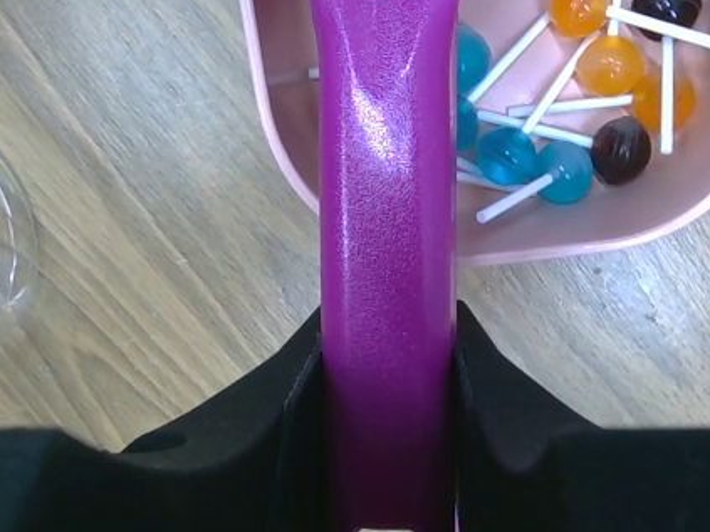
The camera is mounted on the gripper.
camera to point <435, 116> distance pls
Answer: I'd estimate 10.3 cm.
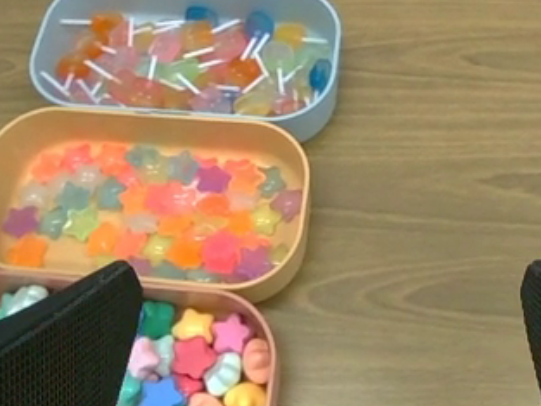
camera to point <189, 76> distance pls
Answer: I'd estimate 44.3 cm.
